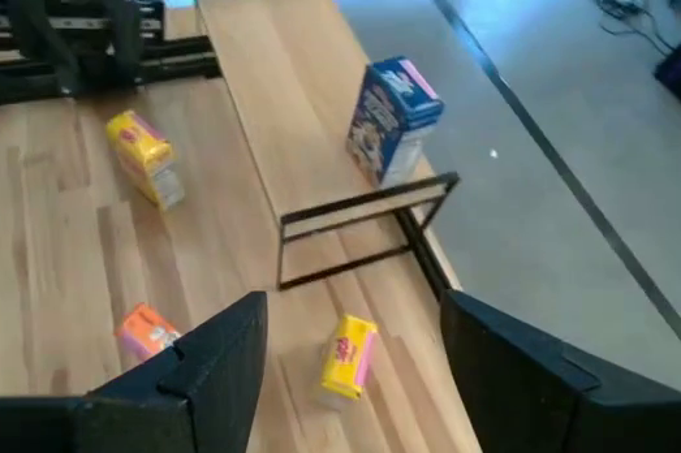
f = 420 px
Q1. Which one is farther, camera-wise: the yellow cereal box seen at (147, 156) or the orange box seen at (147, 333)?
A1. The yellow cereal box

Q2. the depth at the blue cereal box seen at (399, 108)?
A2. 38.0 cm

